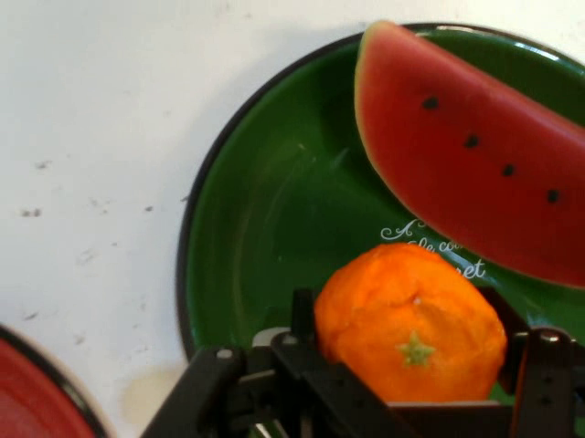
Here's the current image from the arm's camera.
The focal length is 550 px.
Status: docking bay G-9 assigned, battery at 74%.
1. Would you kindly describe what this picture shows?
A black gripper is at an orange citrus fruit over a green plate that also holds a watermelon slice, with part of a red dish visible at the lower left.
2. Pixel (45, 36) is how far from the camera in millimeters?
around 288 millimetres
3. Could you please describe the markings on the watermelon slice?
It has a row of small dark seed spots on its red surface.
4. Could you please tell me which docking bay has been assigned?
Docking bay G-9
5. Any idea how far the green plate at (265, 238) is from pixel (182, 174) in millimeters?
around 53 millimetres
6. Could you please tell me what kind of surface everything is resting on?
A white, scuffed surface
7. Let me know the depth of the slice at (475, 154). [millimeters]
around 214 millimetres
